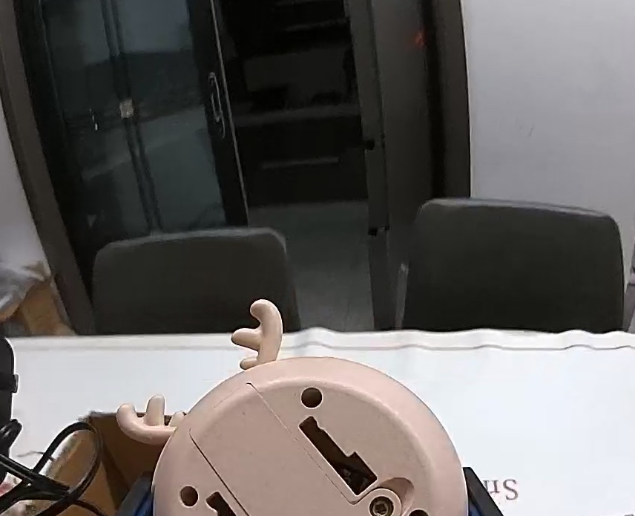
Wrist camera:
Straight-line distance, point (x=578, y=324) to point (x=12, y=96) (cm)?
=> My estimate is 186 cm.
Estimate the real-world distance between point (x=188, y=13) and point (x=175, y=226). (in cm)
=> It comes to 78 cm.
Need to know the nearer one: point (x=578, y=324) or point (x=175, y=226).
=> It's point (x=578, y=324).
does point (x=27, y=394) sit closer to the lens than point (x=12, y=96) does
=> Yes
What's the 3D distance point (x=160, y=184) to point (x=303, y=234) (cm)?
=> It's about 145 cm.
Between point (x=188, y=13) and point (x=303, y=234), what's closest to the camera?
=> Point (x=188, y=13) sits closer.
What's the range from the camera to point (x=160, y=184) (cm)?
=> Estimated at 158 cm.
